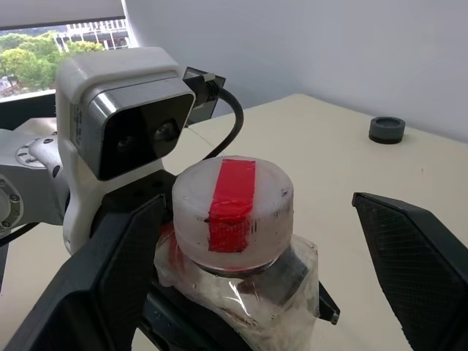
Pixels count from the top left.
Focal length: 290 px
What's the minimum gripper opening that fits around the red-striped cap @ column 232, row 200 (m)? Just about 0.04 m.
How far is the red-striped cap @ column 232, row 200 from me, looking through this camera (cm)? Looks like 9 cm.
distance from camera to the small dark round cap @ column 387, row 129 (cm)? About 55 cm.
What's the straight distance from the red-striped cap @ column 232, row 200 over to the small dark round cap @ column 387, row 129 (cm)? Looks like 56 cm.
